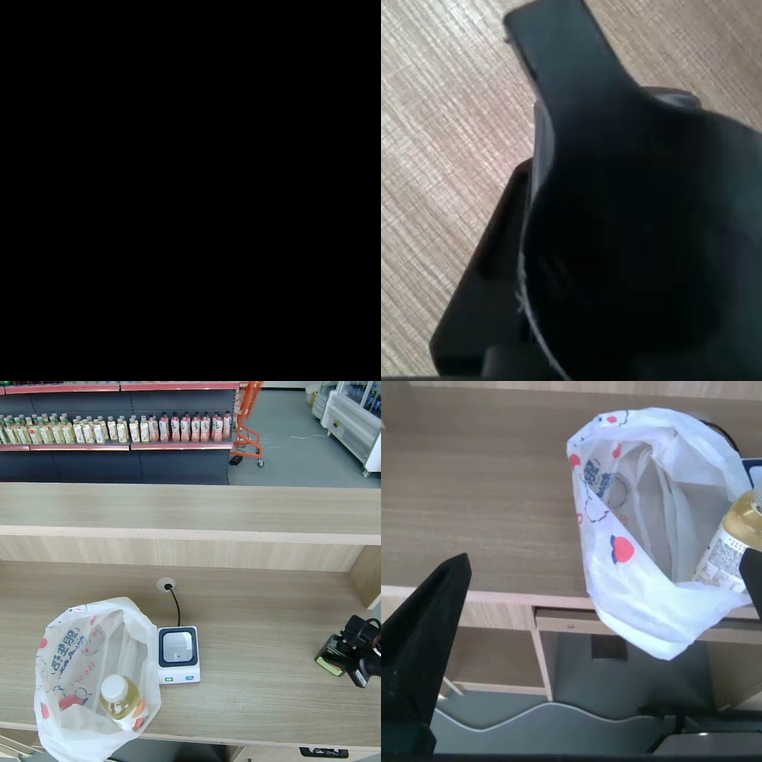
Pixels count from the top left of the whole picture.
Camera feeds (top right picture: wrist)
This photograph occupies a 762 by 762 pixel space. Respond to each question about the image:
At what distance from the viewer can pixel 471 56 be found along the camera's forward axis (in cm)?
17.2

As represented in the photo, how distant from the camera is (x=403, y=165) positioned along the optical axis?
166mm

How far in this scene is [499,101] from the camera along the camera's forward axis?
174mm

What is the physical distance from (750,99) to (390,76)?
0.18 m

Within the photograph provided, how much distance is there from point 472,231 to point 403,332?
0.189ft

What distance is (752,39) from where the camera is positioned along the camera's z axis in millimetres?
189

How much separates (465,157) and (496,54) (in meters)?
0.05

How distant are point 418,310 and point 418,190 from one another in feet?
0.19

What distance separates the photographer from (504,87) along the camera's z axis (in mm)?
175

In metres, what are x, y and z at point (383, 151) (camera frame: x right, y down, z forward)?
(-0.088, -0.018, 0.164)

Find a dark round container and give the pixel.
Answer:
(677, 245)

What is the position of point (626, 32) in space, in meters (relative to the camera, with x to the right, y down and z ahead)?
(0.028, -0.080, 0.180)

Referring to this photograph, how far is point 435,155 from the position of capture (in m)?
0.17

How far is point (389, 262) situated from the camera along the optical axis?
16.5 cm

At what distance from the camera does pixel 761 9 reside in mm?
190
